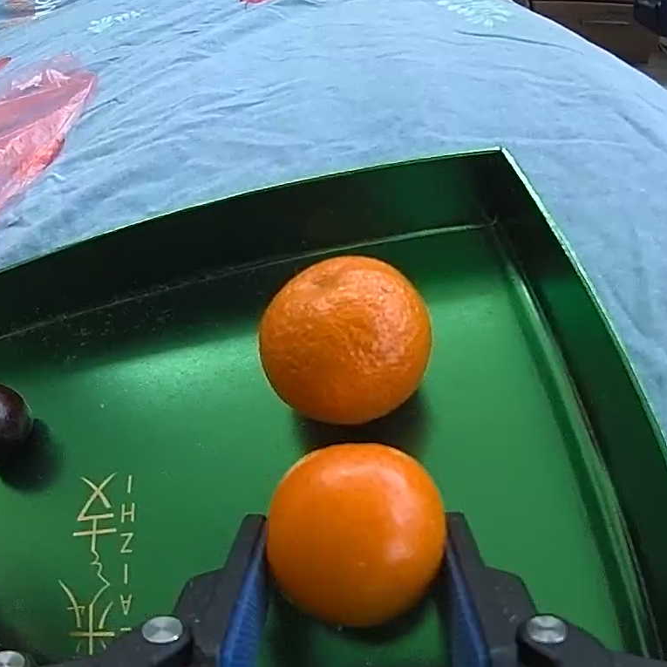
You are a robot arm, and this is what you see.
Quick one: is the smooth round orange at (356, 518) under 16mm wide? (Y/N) N
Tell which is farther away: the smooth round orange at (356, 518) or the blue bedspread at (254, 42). blue bedspread
